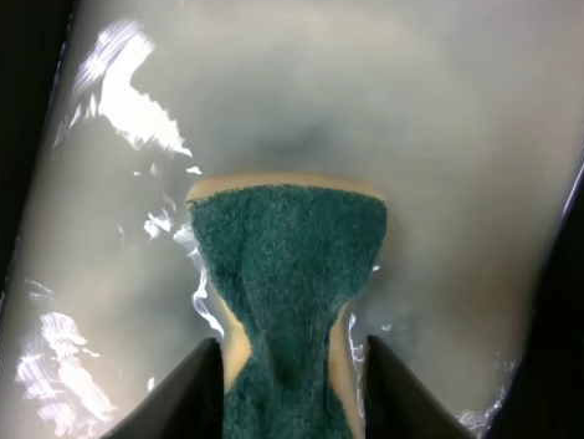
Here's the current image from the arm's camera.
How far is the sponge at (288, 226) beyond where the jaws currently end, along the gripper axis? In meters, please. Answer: About 0.021m
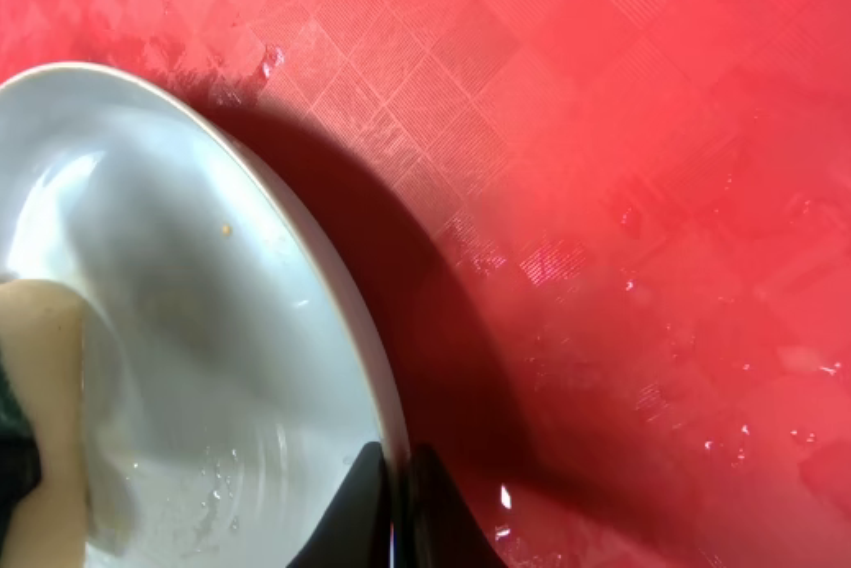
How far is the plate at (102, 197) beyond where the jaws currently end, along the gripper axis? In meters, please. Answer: About 0.066m
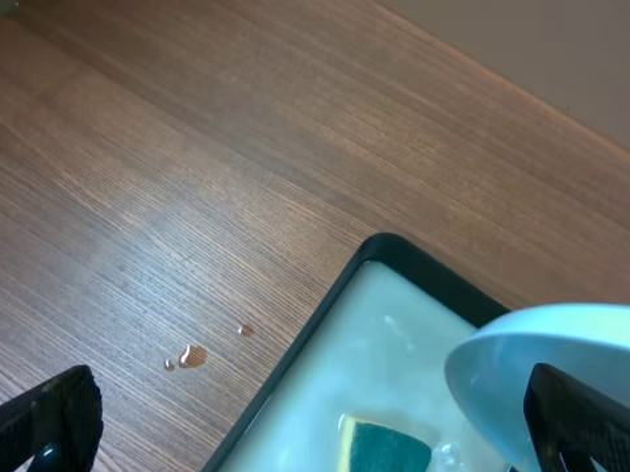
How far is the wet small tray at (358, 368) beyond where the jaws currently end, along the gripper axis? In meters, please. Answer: About 0.171m
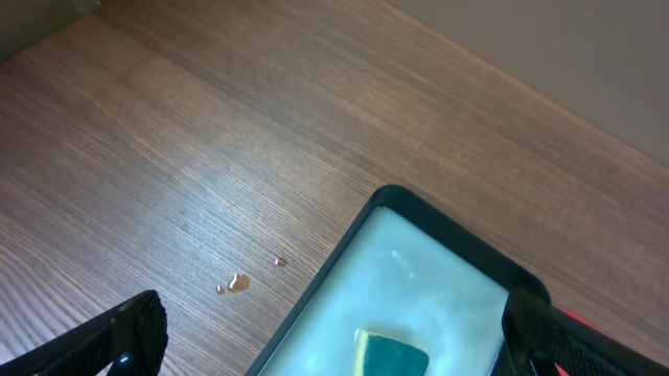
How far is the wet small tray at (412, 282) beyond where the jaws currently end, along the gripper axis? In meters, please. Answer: About 0.182m
